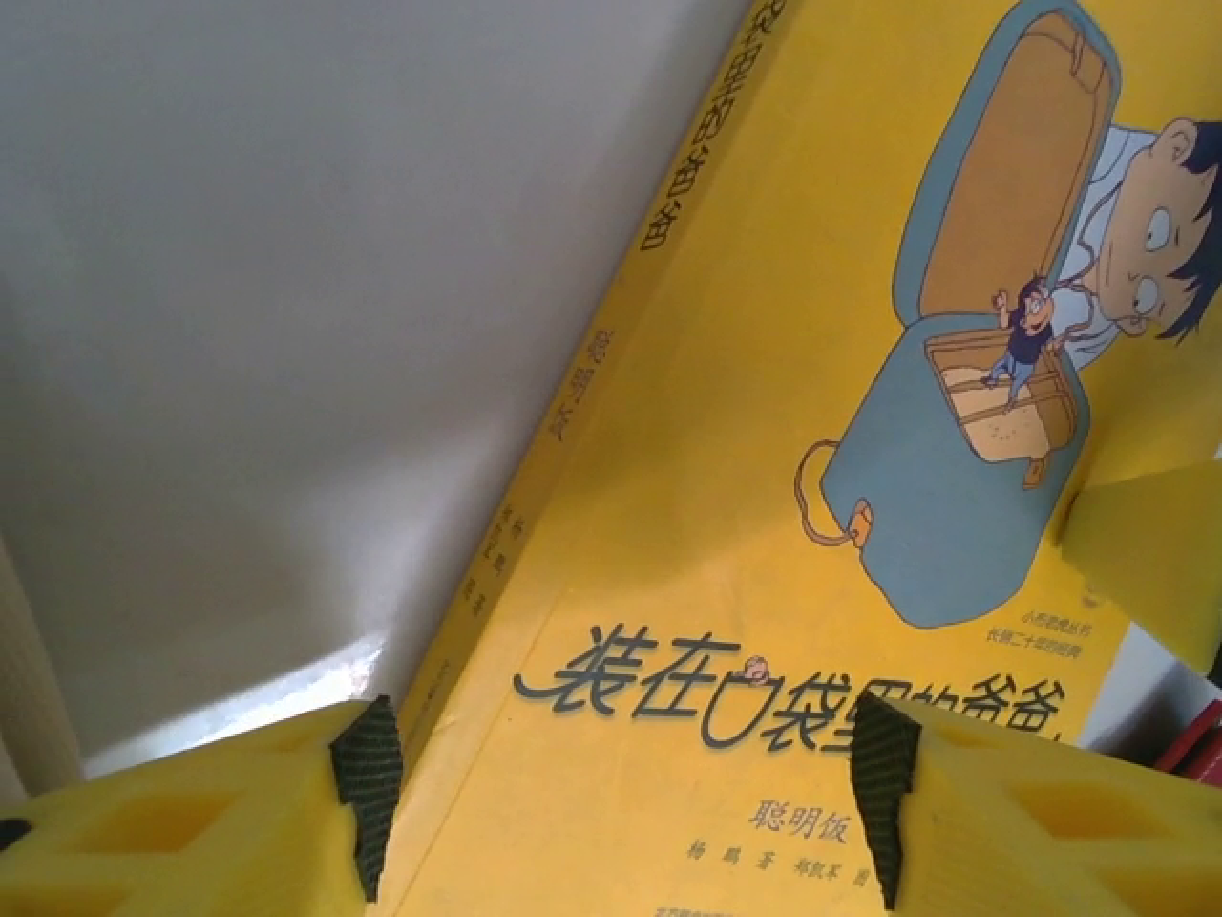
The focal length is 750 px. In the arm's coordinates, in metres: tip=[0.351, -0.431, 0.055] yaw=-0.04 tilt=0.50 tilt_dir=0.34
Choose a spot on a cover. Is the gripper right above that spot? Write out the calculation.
Cover: at (764, 480)
Going straight down, the gripper lands at: (567, 660)
Gap right in the picture ≈ 0.032 m
Gap up in the picture ≈ 0.023 m
Picture right, in the arm's axes = (cos(yaw), sin(yaw)) = (cos(-0.04), sin(-0.04)) = (0.999, -0.040)
Picture up, in the arm's axes = (-sin(yaw), cos(yaw)) = (0.040, 0.999)
Move = gap right × picture right + gap up × picture up = 0.032 × (0.999, -0.040) + 0.023 × (0.040, 0.999) = (0.033, 0.022) m
Target = tip + move = (0.351, -0.431) + (0.033, 0.022) = (0.384, -0.409) m
Length of the move = √(0.033² + 0.022²) = 0.040 m
Lined up (within 0.02 m)? 0.040 ≥ 0.02, so no
